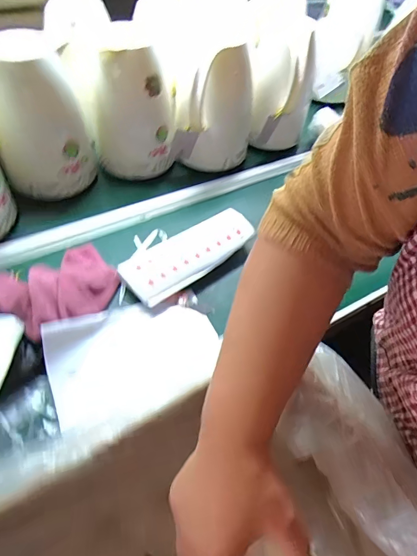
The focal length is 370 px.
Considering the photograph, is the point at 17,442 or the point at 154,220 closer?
the point at 17,442

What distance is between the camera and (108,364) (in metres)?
0.490

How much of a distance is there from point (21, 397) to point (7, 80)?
1.468 ft

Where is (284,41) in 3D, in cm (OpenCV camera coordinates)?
(23.5, -73.4, 116.8)

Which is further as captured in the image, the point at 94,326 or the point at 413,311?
the point at 94,326

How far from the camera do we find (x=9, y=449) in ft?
1.330

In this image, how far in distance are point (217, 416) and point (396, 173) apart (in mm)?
207

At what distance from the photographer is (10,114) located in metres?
0.587

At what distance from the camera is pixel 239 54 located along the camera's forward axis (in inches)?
25.72

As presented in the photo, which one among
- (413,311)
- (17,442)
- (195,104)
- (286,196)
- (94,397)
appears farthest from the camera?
(195,104)

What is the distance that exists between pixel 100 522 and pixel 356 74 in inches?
16.57

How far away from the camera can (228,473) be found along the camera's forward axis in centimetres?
25.5

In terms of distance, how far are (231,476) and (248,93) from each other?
680 millimetres

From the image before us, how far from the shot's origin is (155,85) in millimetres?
637

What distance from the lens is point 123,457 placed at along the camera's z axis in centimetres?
33.1

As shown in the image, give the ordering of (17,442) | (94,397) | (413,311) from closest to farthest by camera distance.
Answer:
(413,311) → (17,442) → (94,397)

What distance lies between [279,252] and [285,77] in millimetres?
573

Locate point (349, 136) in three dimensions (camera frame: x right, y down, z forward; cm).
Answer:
(10.1, -10.2, 26.8)

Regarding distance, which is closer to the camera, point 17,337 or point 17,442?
point 17,442

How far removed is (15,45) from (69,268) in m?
0.449

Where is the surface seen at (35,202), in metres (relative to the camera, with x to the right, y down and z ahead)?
(-0.314, -0.137, 0.671)

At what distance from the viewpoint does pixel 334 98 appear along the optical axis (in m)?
0.979

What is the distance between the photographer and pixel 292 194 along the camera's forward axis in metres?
0.313
